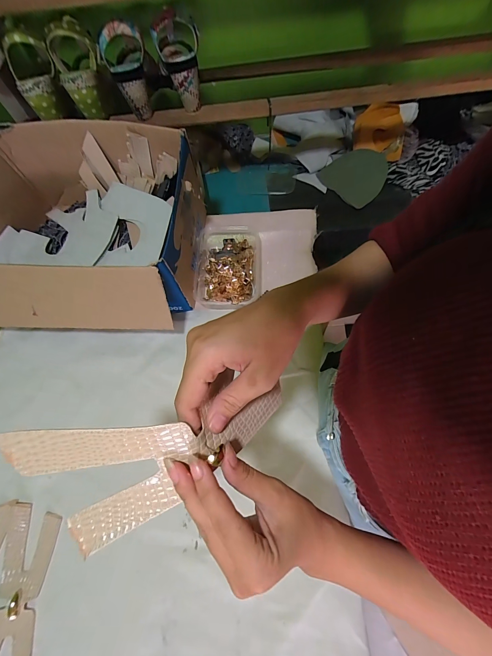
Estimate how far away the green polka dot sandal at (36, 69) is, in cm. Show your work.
Endpoints: (15, 29), (53, 120)
True size ≈ 18.3 cm
Size in pixels = √((53 - 15)² + (120 - 29)²) = 99 px
Focal length ≈ 290 px
Distance from the camera = focal length × true size / size in pixels = 290 × 18.3 / 99 = 53.6 cm
